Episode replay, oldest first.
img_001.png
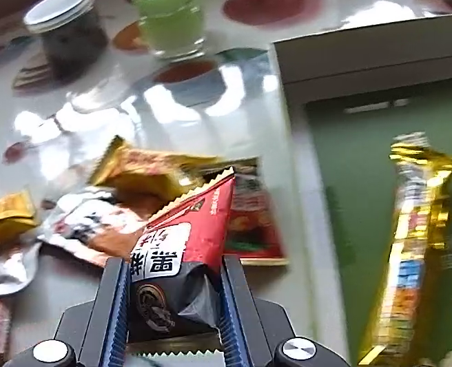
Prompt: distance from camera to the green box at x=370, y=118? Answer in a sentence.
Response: Its depth is about 248 millimeters.

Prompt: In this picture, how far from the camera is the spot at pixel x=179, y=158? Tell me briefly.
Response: 242 millimeters.

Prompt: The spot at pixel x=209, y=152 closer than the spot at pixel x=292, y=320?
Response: Nope

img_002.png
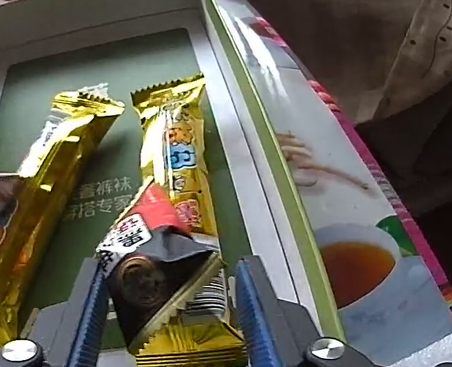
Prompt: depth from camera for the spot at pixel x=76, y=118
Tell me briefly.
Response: About 183 millimeters.

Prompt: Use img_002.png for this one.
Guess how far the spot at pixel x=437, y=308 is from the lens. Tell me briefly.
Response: Maybe 144 millimeters.

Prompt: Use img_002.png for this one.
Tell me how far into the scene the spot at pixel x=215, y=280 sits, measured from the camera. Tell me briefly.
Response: Maybe 127 millimeters.

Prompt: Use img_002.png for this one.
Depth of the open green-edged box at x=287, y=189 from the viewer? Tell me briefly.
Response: Depth: 140 millimeters.

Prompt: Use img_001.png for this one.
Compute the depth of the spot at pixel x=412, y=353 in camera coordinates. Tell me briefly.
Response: 144 millimeters from the camera.

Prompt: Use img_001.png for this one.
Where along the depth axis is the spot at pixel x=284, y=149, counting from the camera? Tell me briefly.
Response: About 252 millimeters from the camera.

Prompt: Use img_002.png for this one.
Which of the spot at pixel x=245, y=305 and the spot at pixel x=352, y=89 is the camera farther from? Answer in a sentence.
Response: The spot at pixel x=352, y=89 sits farther back.

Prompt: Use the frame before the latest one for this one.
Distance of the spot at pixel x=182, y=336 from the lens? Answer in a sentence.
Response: It's 104 millimeters away.

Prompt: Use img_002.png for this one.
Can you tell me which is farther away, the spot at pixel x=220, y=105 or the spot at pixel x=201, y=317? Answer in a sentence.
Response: That's the spot at pixel x=220, y=105.

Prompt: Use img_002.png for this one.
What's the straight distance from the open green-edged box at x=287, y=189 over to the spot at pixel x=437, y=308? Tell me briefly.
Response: ~77 millimeters

